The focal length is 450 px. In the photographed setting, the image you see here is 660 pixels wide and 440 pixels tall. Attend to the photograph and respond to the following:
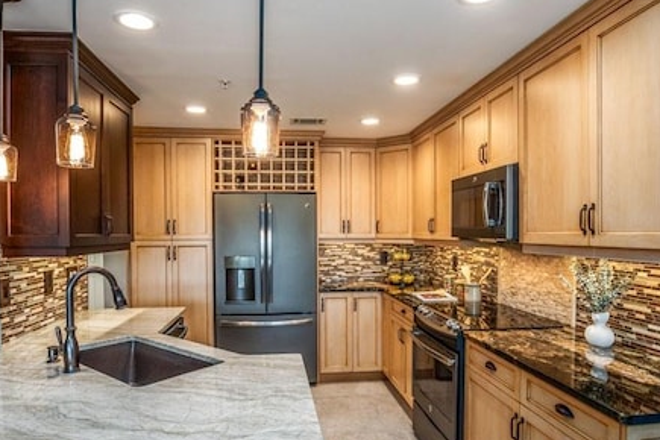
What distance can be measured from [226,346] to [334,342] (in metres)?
0.98

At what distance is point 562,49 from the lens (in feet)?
6.75

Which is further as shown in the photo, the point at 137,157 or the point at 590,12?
the point at 137,157

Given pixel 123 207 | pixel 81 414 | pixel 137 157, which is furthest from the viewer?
pixel 137 157

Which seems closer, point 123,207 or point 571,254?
point 571,254

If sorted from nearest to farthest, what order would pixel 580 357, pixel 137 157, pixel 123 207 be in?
1. pixel 580 357
2. pixel 123 207
3. pixel 137 157

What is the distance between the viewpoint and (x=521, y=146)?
237 cm

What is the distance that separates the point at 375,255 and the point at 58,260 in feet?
9.40

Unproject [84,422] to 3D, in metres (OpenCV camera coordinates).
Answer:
(-0.67, 0.55, 1.18)

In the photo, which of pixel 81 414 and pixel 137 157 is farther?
pixel 137 157

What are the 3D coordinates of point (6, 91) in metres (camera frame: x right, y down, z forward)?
(-1.44, -0.56, 2.04)

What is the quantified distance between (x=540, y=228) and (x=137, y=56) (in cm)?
221

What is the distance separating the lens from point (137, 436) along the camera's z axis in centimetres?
110

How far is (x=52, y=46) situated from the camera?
2092mm

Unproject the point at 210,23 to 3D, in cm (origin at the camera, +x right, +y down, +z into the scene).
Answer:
(-52, -85, 203)

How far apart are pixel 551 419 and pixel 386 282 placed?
2950mm

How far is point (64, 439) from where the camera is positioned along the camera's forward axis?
108 centimetres

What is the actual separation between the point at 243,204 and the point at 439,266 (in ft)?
6.30

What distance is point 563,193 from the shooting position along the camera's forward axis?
6.65 feet

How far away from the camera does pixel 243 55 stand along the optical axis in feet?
7.80

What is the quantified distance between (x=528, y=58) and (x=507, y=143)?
17.3 inches

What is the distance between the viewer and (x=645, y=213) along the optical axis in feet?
5.21

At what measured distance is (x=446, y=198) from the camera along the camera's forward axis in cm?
338
